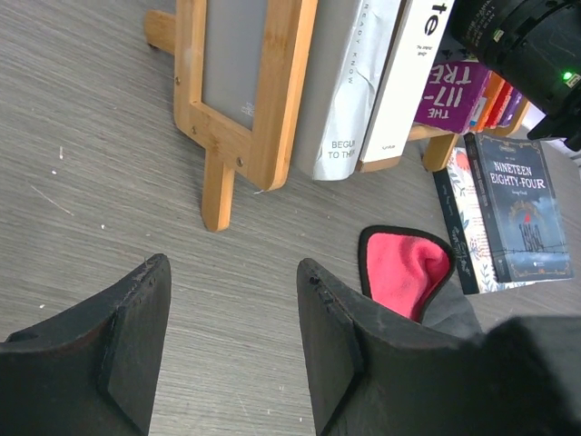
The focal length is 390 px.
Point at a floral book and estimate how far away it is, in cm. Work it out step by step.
Pixel: (454, 179)
Edge pixels: (441, 171), (498, 289)
Apparent size = √((498 − 441)² + (289 − 171)²) = 131 px
Real size ≈ 16.8 cm
Distance from the camera = focal length × real size ÷ apparent size = 390 × 16.8 ÷ 131 = 50.0 cm
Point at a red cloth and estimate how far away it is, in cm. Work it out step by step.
Pixel: (408, 263)
Edge pixels: (365, 252), (438, 288)
Apparent size = √((438 − 365)² + (288 − 252)²) = 81 px
Real size ≈ 9.4 cm
Distance from the camera = focal length × real size ÷ apparent size = 390 × 9.4 ÷ 81 = 45.3 cm
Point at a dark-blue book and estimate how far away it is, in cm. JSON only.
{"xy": [515, 191], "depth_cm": 54.2}
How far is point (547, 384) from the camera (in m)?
0.033
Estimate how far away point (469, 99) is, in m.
0.357
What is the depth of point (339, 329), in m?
0.086
